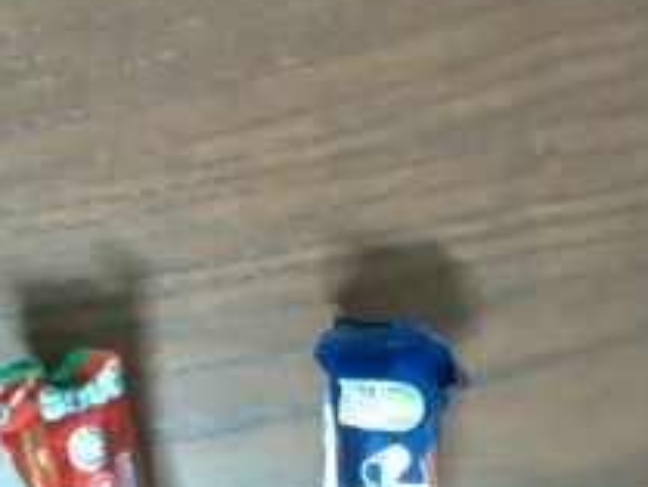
please estimate depth for the surface at (603, 454)

About 10.1 inches

please estimate depth for the surface at (333, 364)

About 9.1 inches

please estimate depth for the surface at (541, 57)

About 9.9 inches

